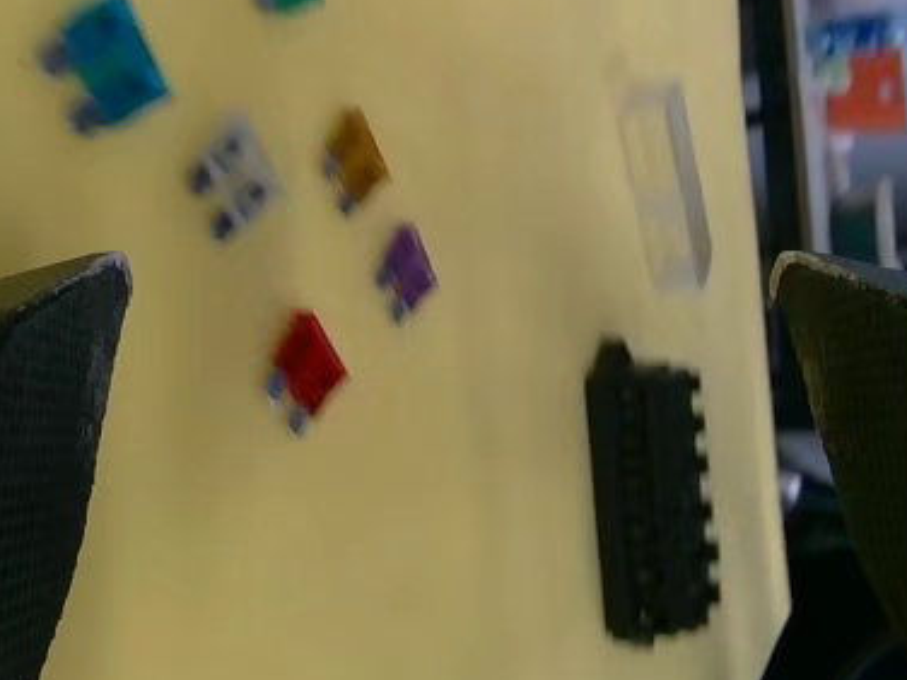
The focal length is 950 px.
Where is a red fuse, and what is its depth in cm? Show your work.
Pixel: (307, 367)
Edges: (275, 405), (327, 336)
Apparent span = √((327 - 275)² + (405 - 336)²) = 86 px
Real span ≈ 1.7 cm
Distance from the camera = focal length · real span / apparent span = 950 · 1.7 / 86 = 18.8 cm
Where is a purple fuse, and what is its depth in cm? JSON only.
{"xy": [404, 271], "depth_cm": 22.3}
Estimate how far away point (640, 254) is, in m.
0.418
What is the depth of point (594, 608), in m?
0.325
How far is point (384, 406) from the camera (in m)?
0.214
